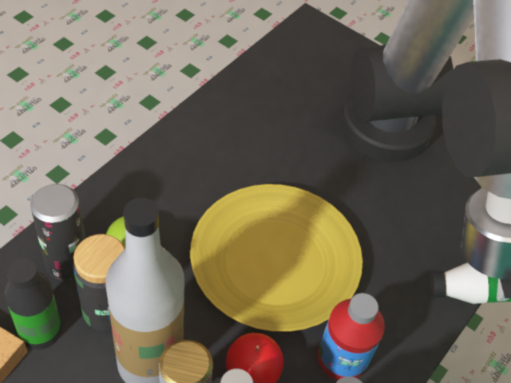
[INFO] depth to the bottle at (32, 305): 0.82 meters
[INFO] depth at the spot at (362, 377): 0.91 meters
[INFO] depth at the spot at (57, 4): 2.46 meters
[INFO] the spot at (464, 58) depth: 2.46 meters
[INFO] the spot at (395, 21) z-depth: 2.54 meters
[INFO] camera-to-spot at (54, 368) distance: 0.88 meters
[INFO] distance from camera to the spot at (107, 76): 2.29 meters
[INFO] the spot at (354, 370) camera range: 0.88 meters
